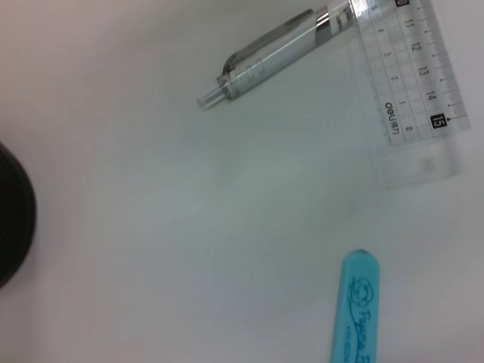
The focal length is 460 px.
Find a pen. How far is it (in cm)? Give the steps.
Location: (268, 53)
Edge pixels: (264, 35), (283, 67)
Span in pixels = sqrt((283 - 264)**2 + (67 - 35)**2) = 37 px
Actual span ~ 1.6 cm
Distance from the camera = focal length * actual span / span in pixels = 460 * 1.6 / 37 = 19.9 cm
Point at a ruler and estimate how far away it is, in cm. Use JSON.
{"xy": [412, 84], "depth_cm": 18.9}
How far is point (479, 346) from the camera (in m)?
0.188
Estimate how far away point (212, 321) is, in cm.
20.1
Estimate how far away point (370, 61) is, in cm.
19.3
